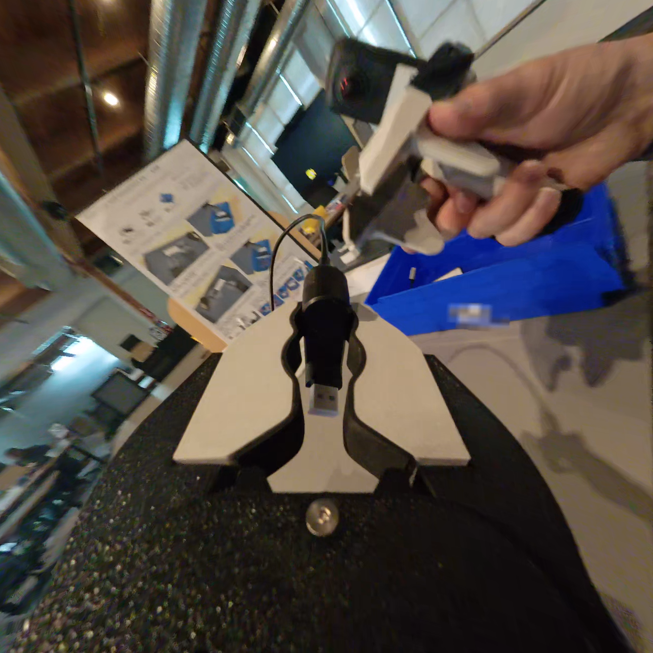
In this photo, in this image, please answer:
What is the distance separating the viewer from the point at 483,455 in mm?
63

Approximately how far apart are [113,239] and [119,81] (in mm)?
4459

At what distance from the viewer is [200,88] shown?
12.343ft

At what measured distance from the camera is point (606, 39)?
3.033 metres

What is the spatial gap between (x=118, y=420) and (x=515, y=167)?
20.549 feet

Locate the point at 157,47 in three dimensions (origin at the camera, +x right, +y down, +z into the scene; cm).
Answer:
(-172.1, -283.9, 278.7)

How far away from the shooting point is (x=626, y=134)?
0.155 metres

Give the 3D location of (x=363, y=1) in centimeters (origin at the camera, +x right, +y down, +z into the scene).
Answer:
(52.3, -464.7, 391.8)

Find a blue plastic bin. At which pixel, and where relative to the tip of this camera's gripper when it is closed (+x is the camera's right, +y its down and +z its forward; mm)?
(495,282), offset (202, -43, 185)

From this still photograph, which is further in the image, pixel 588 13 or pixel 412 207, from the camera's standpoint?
pixel 588 13

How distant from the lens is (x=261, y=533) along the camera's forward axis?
47 mm

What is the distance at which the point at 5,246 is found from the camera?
2770 millimetres

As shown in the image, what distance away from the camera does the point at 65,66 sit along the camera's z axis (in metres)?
2.539

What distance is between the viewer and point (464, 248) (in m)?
0.521

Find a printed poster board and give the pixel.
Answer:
(198, 226)

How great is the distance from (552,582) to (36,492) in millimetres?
4834

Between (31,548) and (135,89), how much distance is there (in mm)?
5351

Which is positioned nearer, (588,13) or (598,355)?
(598,355)

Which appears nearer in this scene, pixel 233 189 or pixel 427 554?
pixel 427 554

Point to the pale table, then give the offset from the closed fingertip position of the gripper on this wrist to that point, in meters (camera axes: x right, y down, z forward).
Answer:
(547, 406), offset (0.220, 0.089, 0.128)

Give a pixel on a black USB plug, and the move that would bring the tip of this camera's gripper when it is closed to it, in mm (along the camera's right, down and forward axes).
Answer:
(327,282), offset (1, -8, -32)
